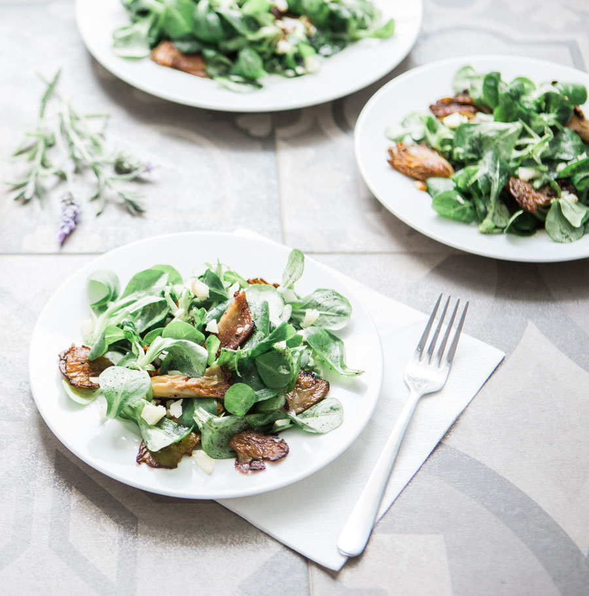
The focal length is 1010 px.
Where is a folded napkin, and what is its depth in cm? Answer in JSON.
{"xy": [352, 469], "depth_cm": 67.2}
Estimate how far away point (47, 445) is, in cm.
69.4
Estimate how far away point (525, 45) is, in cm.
106.4
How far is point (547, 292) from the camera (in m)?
0.801
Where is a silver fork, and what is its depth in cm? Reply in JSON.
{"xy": [418, 384], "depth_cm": 71.3}
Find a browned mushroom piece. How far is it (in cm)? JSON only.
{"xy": [192, 384], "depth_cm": 64.9}
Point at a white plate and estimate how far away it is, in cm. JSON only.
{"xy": [126, 441], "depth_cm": 64.7}
